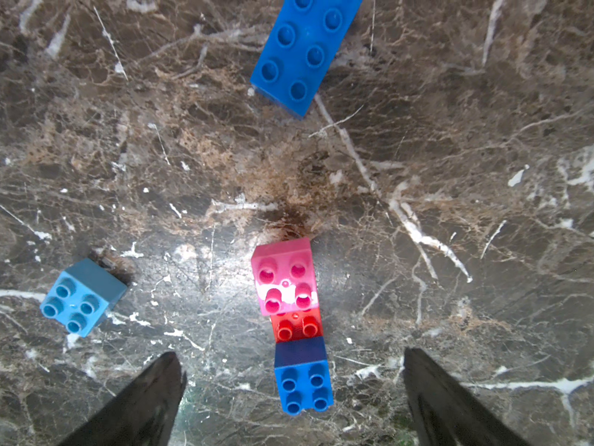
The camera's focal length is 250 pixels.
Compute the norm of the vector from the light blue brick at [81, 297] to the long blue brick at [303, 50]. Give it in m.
about 0.184 m
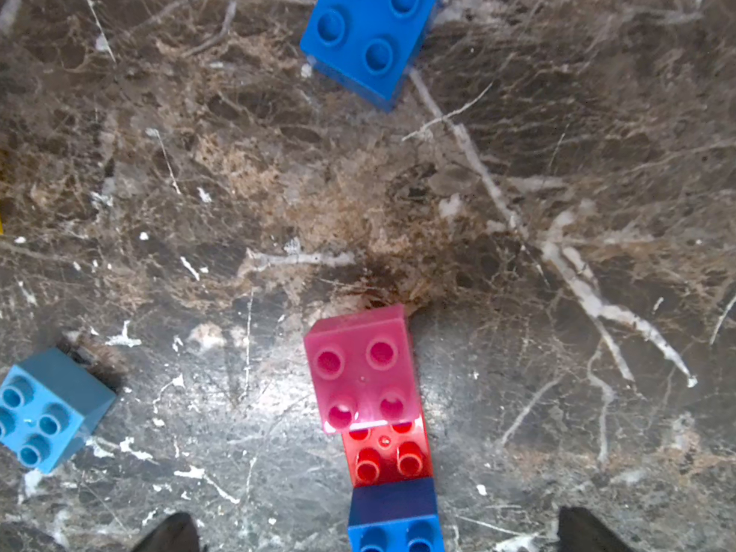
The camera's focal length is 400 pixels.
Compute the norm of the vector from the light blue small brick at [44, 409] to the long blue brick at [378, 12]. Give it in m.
about 0.178 m
